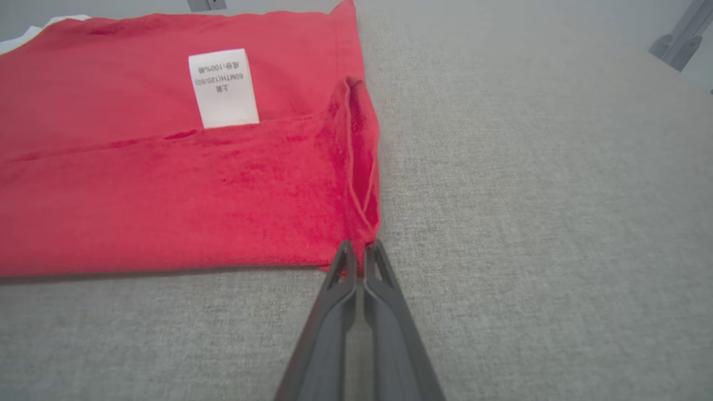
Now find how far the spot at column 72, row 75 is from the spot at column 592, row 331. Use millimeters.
306 mm
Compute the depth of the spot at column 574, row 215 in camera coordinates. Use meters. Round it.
0.11 m
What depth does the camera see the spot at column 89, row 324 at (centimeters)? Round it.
9 cm
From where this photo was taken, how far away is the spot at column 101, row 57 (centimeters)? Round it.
18 cm
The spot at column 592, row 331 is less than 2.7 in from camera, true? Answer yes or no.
no
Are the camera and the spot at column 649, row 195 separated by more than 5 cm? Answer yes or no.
yes
